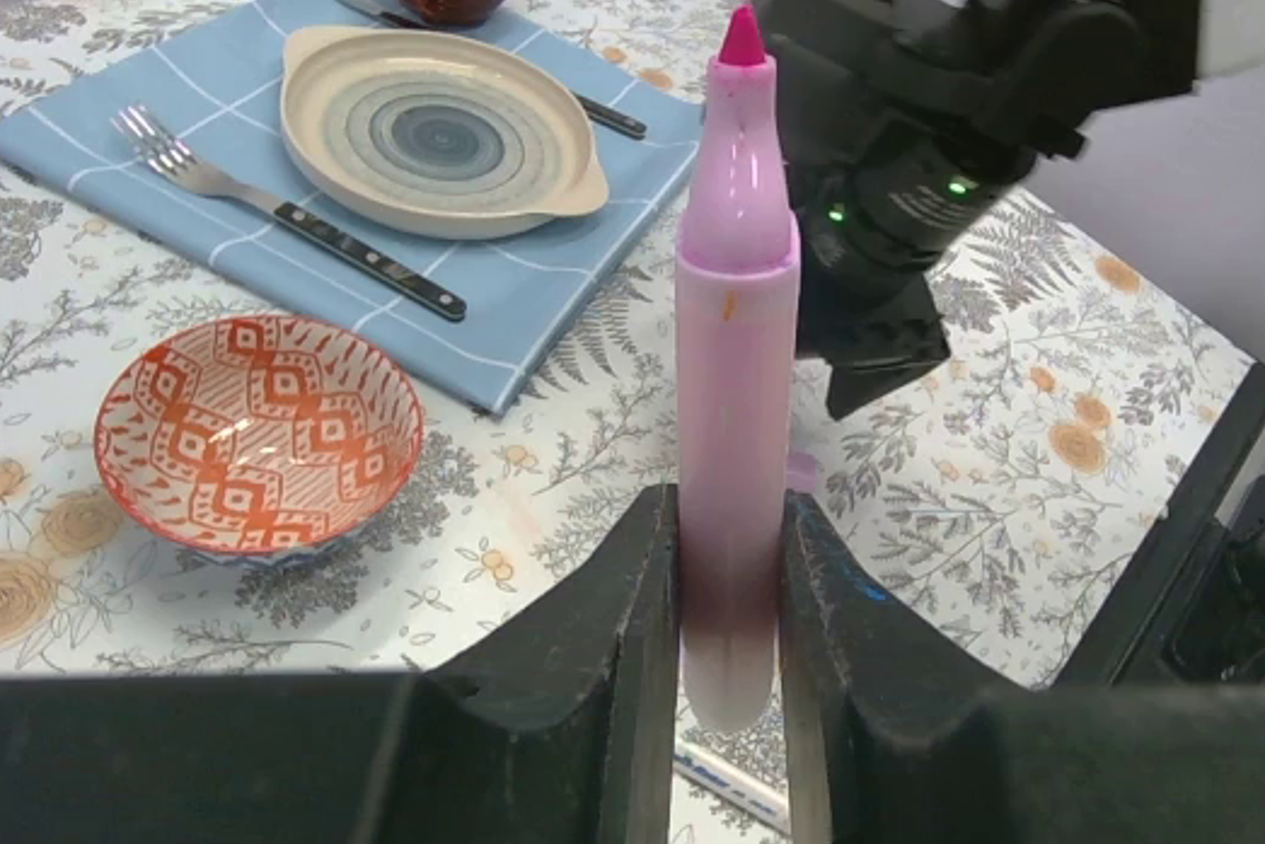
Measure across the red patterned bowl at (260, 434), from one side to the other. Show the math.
Physical span ≈ 10.2 cm
Opposite edges: (258, 315), (258, 555)
Span in pixels = 555 − 315 = 240 px
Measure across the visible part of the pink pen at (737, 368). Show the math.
Physical span ≈ 1.4 cm
Opposite edges: (678, 368), (792, 368)
Span in pixels = 792 − 678 = 114 px
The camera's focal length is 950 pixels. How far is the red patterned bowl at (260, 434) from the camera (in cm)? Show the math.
Distance from the camera = focal length × physical span ÷ span in pixels = 950 × 10.2 ÷ 240 = 40.4 cm
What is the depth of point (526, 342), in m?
0.50
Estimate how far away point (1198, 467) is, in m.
0.63
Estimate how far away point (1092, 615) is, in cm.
52.1
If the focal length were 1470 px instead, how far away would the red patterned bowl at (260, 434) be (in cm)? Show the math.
Distance from the camera = focal length × physical span ÷ span in pixels = 1470 × 10.2 ÷ 240 = 62.5 cm
